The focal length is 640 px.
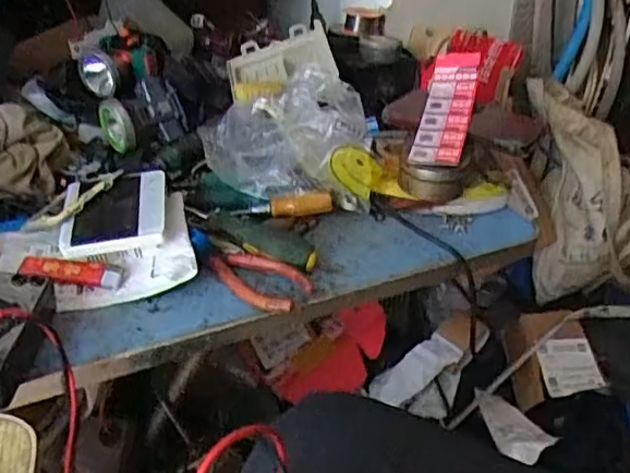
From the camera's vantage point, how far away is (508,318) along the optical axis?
995mm

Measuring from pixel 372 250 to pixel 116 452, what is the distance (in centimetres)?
40.4

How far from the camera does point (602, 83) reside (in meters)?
1.110

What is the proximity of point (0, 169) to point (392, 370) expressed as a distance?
0.548 m

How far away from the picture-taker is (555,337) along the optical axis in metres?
0.899

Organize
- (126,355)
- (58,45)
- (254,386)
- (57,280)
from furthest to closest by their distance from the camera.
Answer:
1. (254,386)
2. (58,45)
3. (57,280)
4. (126,355)

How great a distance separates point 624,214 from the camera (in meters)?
0.896

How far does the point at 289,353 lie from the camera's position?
34.94 inches

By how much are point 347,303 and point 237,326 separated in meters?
0.114

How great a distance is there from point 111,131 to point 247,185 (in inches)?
6.77

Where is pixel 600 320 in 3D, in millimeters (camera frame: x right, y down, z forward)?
(410, 121, 927)

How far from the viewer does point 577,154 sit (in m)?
0.857

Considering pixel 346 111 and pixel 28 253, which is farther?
pixel 346 111

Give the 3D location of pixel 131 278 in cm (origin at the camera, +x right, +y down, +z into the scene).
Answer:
(-15.5, 3.5, 54.4)

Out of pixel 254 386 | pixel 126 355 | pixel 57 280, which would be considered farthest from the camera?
pixel 254 386

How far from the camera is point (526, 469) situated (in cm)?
84.8

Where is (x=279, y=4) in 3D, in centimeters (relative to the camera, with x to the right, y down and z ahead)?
(-5.5, -36.0, 100.3)

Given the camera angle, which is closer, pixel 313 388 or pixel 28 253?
pixel 28 253

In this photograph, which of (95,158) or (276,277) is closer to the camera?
(276,277)

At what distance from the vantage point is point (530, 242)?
0.662 meters

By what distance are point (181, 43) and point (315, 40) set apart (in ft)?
0.556

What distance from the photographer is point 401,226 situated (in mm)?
650

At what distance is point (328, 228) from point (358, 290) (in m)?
0.088
